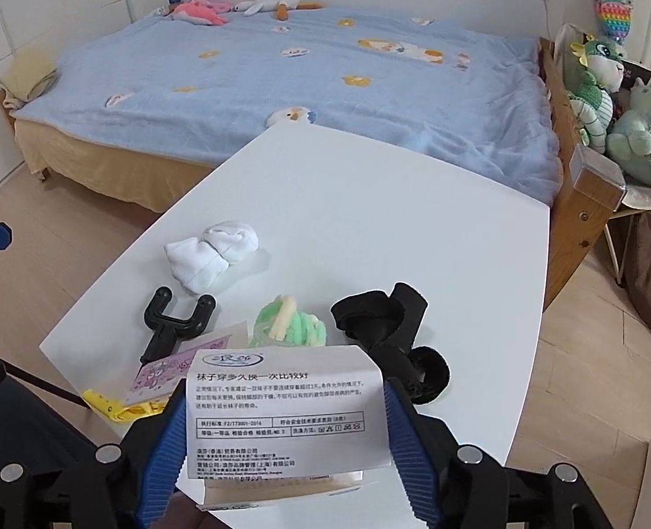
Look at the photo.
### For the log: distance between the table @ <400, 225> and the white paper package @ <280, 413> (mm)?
230 mm

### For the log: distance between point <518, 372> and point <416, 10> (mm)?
1448 mm

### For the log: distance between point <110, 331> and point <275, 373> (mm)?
196 mm

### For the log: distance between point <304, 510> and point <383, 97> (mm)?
700 mm

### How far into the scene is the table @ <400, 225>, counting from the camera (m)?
0.302 m

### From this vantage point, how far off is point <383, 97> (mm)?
656 mm

